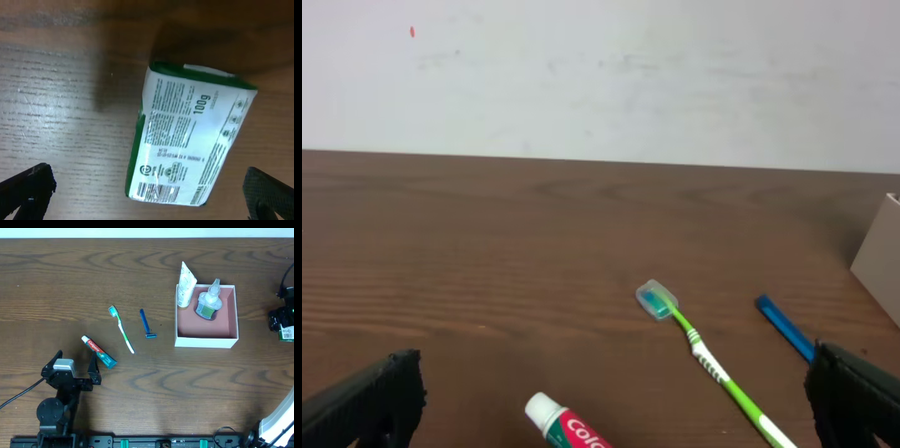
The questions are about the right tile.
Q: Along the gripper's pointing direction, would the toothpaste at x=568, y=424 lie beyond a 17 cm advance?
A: no
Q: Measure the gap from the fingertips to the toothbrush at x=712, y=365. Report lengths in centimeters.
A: 22.7 cm
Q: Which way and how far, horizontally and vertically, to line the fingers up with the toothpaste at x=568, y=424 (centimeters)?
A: left 2.2 cm; down 13.4 cm
